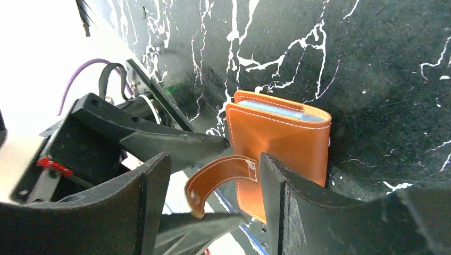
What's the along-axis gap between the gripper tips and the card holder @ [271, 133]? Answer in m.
The card holder @ [271, 133]: 0.009 metres.
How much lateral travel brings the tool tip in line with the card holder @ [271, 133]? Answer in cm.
Close to 3.7 centimetres right.
